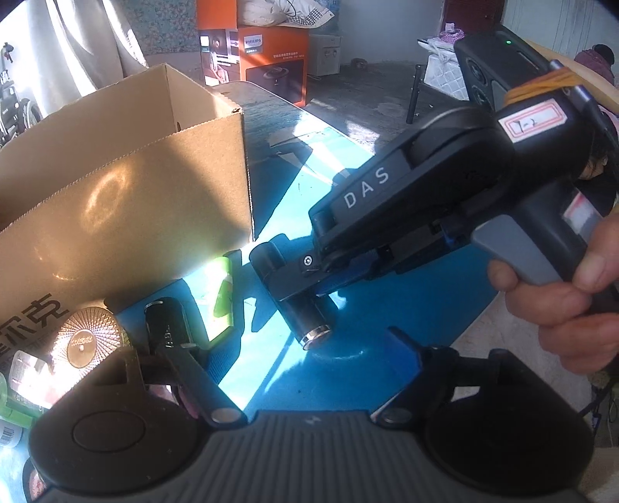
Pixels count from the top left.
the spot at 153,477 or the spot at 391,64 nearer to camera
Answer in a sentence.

Of the spot at 153,477 and the spot at 391,64, nearest the camera position is the spot at 153,477.

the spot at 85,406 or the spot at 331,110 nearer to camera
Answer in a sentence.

Of the spot at 85,406 and the spot at 331,110, nearest the camera position is the spot at 85,406.

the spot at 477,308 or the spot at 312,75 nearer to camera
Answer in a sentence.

Of the spot at 477,308 and the spot at 312,75, nearest the camera position is the spot at 477,308.

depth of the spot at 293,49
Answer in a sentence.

The camera depth at the spot at 293,49 is 116.6 centimetres.

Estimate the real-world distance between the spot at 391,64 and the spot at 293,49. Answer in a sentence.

From the spot at 391,64 to the spot at 293,49 it is 188.1 centimetres.

